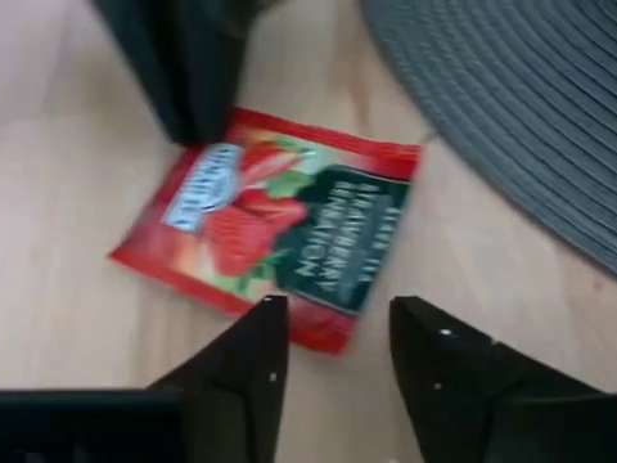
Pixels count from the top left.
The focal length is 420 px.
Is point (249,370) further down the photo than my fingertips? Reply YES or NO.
YES

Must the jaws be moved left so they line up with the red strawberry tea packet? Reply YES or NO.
YES

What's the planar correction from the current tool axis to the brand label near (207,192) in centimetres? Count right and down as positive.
(-4.0, -2.1)

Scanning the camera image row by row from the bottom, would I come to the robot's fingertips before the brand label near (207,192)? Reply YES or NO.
YES

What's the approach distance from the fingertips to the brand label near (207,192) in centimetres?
3.6

